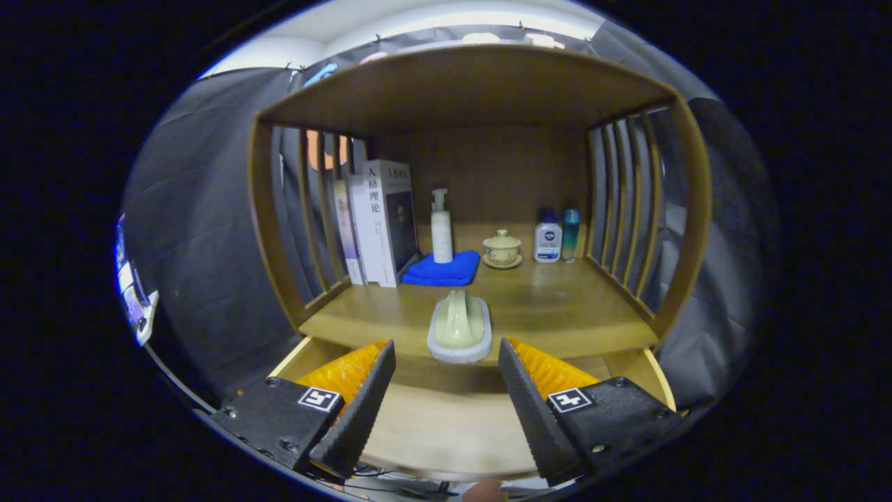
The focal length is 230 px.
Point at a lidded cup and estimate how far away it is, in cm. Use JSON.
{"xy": [501, 249], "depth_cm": 44.5}
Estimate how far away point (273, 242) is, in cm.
24.0
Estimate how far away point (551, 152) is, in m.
0.426
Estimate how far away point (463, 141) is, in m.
0.453
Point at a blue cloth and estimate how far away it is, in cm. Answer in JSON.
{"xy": [440, 271], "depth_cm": 43.2}
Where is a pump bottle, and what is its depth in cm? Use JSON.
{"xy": [440, 230], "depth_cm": 48.9}
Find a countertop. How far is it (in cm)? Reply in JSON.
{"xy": [557, 307], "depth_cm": 30.8}
